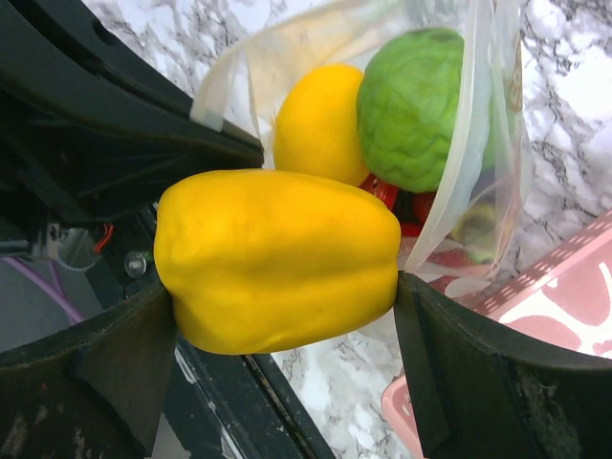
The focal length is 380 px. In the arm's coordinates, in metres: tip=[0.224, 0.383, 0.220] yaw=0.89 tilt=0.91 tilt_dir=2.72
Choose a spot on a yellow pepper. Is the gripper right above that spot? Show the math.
Yellow pepper: pixel (274, 260)
Going straight down, the gripper lands at: (294, 281)
Gap right in the image ≈ 0.005 m, after correcting for the viewing angle (in raw pixels, the point is left of the landing spot)
Gap up in the image ≈ 0.010 m
Image right, in the arm's axes = (cos(yaw), sin(yaw)) = (cos(0.89), sin(0.89)) = (0.629, 0.777)
Image up, in the arm's axes = (-sin(yaw), cos(yaw)) = (-0.777, 0.629)
Move = gap right · image right + gap up · image up = 0.005 · (0.629, 0.777) + 0.010 · (-0.777, 0.629) = (-0.005, 0.010) m
Goal = tip + move = (0.224, 0.383) + (-0.005, 0.010) = (0.219, 0.393) m
Distance to move = √((-0.005)² + 0.010²) = 0.011 m
Lined up (within 0.02 m)? 0.011 < 0.02, so yes
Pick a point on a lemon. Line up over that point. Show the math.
Lemon: pixel (316, 126)
Going straight down, the gripper lands at: (294, 281)
Gap right in the image ≈ -0.006 m, after correcting for the viewing angle (in raw pixels, the point is right of the landing spot)
Gap up in the image ≈ 0.075 m
Image right, in the arm's axes = (cos(yaw), sin(yaw)) = (cos(0.89), sin(0.89)) = (0.629, 0.777)
Image up, in the arm's axes = (-sin(yaw), cos(yaw)) = (-0.777, 0.629)
Move = gap right · image right + gap up · image up = -0.006 · (0.629, 0.777) + 0.075 · (-0.777, 0.629) = (-0.062, 0.043) m
Goal = tip + move = (0.224, 0.383) + (-0.062, 0.043) = (0.162, 0.426) m
Distance to move = √((-0.062)² + 0.043²) = 0.075 m
Lined up before moving (within 0.02 m)? 0.075 ≥ 0.02, so no
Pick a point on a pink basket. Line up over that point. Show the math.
Pink basket: pixel (540, 305)
Going straight down, the gripper lands at: (294, 281)
Gap right in the image ≈ 0.134 m
Gap up in the image ≈ -0.041 m
Image right, in the arm's axes = (cos(yaw), sin(yaw)) = (cos(0.89), sin(0.89)) = (0.629, 0.777)
Image up, in the arm's axes = (-sin(yaw), cos(yaw)) = (-0.777, 0.629)
Move = gap right · image right + gap up · image up = 0.134 · (0.629, 0.777) + (-0.041) · (-0.777, 0.629) = (0.116, 0.078) m
Goal = tip + move = (0.224, 0.383) + (0.116, 0.078) = (0.340, 0.461) m
Distance to move = √(0.116² + 0.078²) = 0.140 m
Lined up before moving (within 0.02 m)? 0.140 ≥ 0.02, so no
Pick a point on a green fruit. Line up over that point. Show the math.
Green fruit: pixel (408, 90)
Going straight down, the gripper lands at: (294, 281)
Gap right in the image ≈ 0.044 m
Gap up in the image ≈ 0.077 m
Image right, in the arm's axes = (cos(yaw), sin(yaw)) = (cos(0.89), sin(0.89)) = (0.629, 0.777)
Image up, in the arm's axes = (-sin(yaw), cos(yaw)) = (-0.777, 0.629)
Move = gap right · image right + gap up · image up = 0.044 · (0.629, 0.777) + 0.077 · (-0.777, 0.629) = (-0.032, 0.083) m
Goal = tip + move = (0.224, 0.383) + (-0.032, 0.083) = (0.192, 0.466) m
Distance to move = √((-0.032)² + 0.083²) = 0.089 m
Lined up before moving (within 0.02 m)? 0.089 ≥ 0.02, so no
